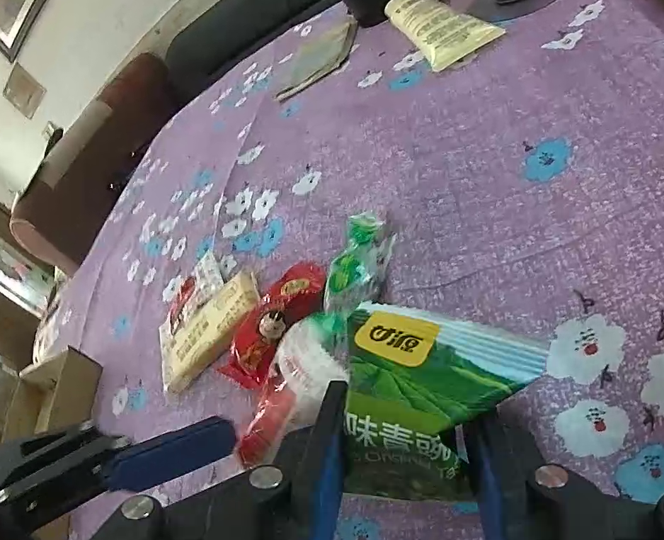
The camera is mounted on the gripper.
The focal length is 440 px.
Does the camera see pixel (82, 17) from a shorter distance than pixel (178, 490)? -> No
From where this photo was taken, how far away is pixel (141, 407)? -> Approximately 26.2 centimetres.
closer to camera: pixel (449, 29) or pixel (275, 288)? -> Pixel (275, 288) is the nearer one.
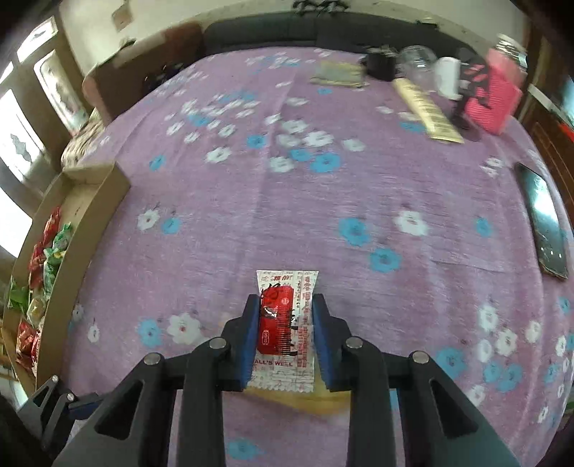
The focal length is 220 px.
Does the camera see pixel (106, 179) from a shorter distance than pixel (171, 379)? -> No
From where this photo was taken, how far away is pixel (303, 169)? -> Approximately 18.4 centimetres.
closer to camera: pixel (277, 236) or pixel (175, 382)? -> Pixel (175, 382) is the nearer one.
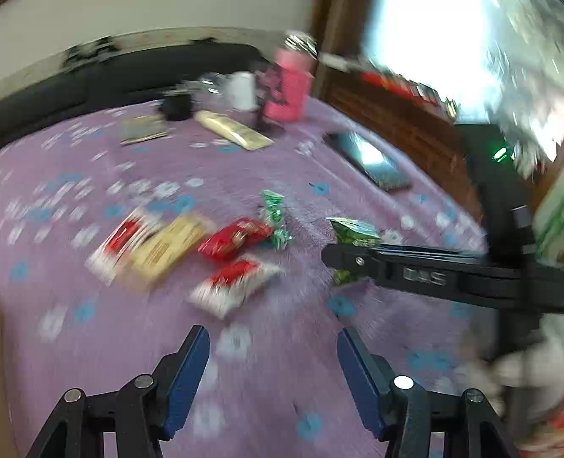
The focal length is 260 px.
Does the camera see pixel (57, 297) from a shorter distance than pixel (414, 312)? -> Yes
From where this photo was taken, how far away is pixel (89, 107)? -> Approximately 92.1 centimetres.
closer to camera: pixel (140, 395) or pixel (348, 266)? -> Pixel (140, 395) is the nearer one.
